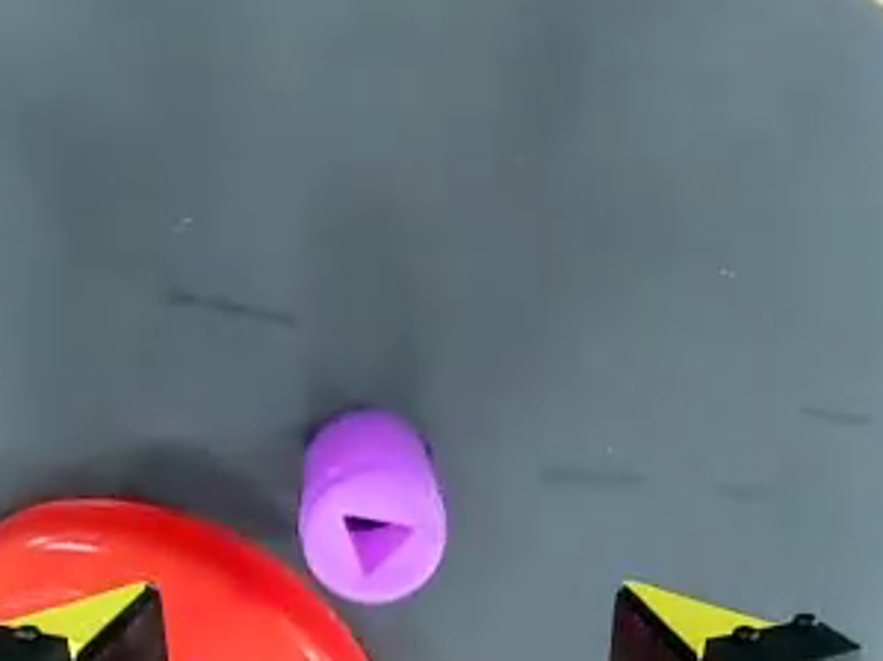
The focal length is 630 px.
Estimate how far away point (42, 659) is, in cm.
6.9
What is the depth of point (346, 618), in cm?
18.3
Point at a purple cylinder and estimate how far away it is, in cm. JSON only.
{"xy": [376, 506], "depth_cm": 12.4}
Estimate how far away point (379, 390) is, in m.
0.176
